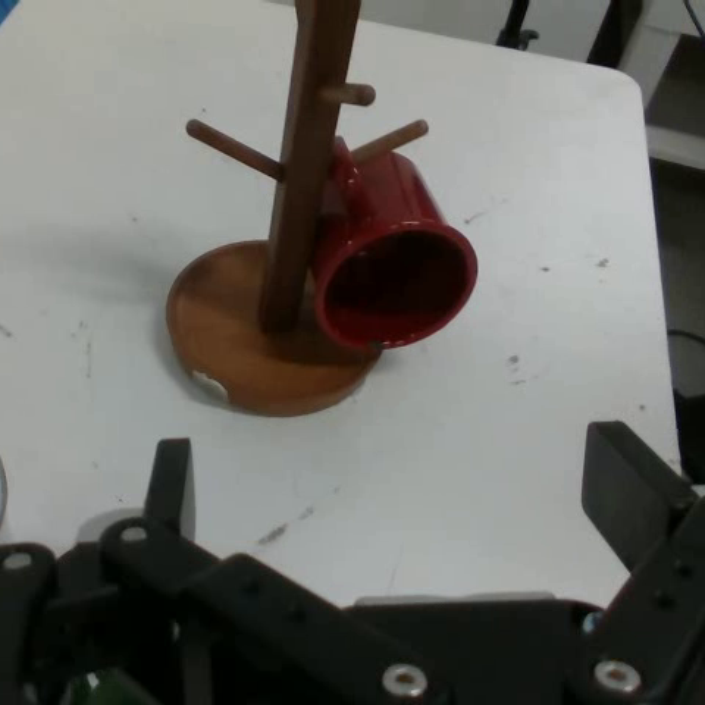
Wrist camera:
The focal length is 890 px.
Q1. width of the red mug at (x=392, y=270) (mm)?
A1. About 94 millimeters

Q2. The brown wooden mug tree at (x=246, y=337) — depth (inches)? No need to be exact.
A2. About 23 inches

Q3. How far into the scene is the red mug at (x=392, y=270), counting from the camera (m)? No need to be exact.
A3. About 0.59 meters

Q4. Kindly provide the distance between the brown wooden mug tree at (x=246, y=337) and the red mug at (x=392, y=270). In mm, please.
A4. About 107 millimeters

